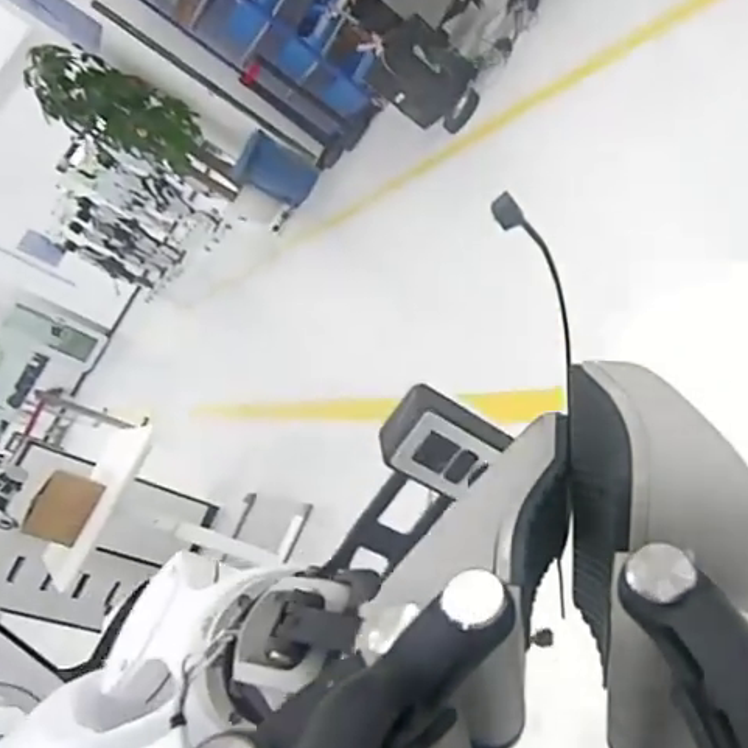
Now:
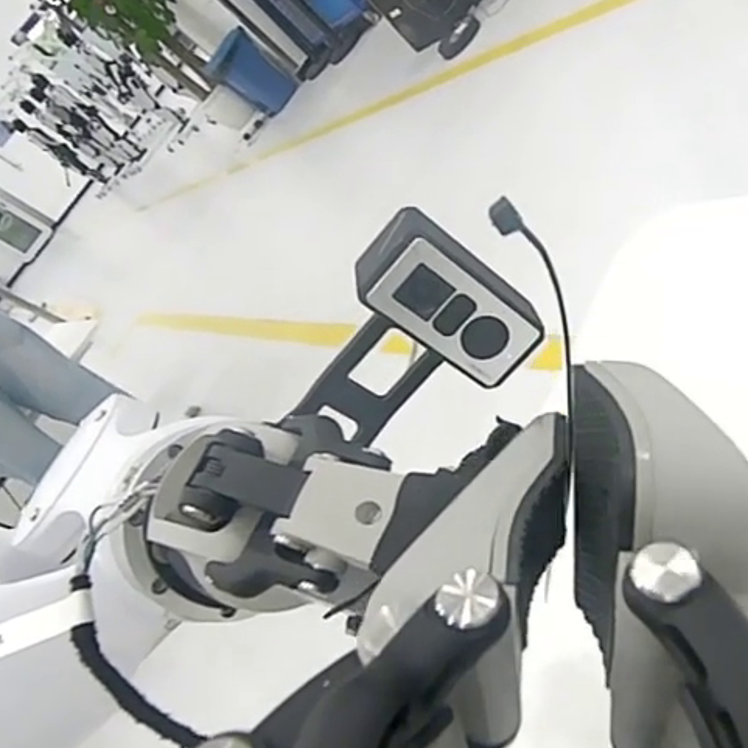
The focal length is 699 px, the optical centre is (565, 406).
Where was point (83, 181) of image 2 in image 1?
[131, 288]
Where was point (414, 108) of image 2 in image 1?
[426, 182]
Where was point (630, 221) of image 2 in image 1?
[642, 267]
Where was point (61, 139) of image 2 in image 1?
[108, 252]
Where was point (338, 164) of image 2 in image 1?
[360, 243]
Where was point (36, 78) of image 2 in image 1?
[81, 201]
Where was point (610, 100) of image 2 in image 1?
[609, 152]
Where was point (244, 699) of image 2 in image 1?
out of view
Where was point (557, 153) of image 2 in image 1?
[565, 208]
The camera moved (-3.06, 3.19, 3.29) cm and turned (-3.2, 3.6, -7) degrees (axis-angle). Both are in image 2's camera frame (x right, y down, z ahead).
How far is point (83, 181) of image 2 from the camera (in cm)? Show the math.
Same point in image 1: (131, 288)
Lens distortion: small
Without the rotation = (131, 288) rotated by (3.2, -3.6, 7) degrees = (83, 184)
Parallax in y = 184 - 181 = 3 px, too small to triangulate
Depth ≈ 590.3 cm
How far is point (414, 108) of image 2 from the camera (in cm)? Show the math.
Same point in image 1: (426, 182)
Lens distortion: small
Without the rotation = (426, 182) rotated by (3.2, -3.6, 7) degrees = (408, 116)
Parallax in y = 116 - 108 = 8 px, too small to triangulate
Depth ≈ 343.6 cm
